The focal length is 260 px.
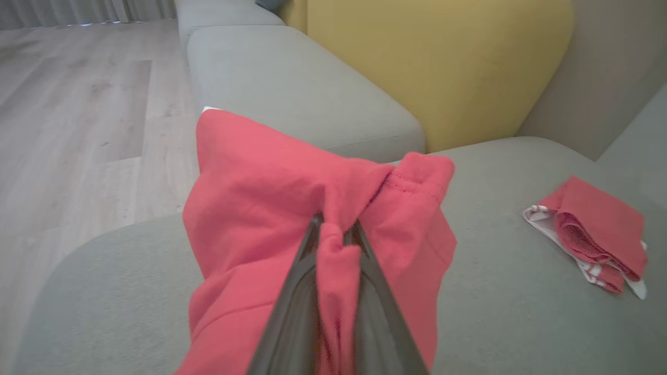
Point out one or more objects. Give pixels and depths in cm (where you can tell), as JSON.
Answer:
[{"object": "yellow backrest", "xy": [443, 67], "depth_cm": 65.8}, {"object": "red cloth", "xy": [250, 208]}]

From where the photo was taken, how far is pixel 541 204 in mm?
402

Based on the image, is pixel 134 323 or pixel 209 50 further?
pixel 209 50

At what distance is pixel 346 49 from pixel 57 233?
1189mm

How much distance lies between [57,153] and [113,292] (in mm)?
1147

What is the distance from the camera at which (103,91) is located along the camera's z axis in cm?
136.6

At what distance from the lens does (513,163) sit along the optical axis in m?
0.54

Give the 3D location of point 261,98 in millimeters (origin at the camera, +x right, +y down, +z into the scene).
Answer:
(-188, -262, 660)

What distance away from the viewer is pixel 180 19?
1451 mm

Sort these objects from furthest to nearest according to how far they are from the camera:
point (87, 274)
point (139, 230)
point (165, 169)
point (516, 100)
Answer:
point (165, 169) > point (516, 100) > point (139, 230) > point (87, 274)

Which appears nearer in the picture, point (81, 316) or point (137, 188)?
point (81, 316)

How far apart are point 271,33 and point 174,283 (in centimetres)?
122.0

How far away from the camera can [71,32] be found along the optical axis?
6.926ft

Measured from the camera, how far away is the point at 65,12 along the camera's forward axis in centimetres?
220.8

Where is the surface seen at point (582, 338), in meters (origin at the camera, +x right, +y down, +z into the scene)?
(0.292, 0.165, 0.282)

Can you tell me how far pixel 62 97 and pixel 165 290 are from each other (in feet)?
5.75

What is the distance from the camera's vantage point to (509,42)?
54.1cm

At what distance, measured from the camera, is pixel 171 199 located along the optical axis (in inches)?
34.22
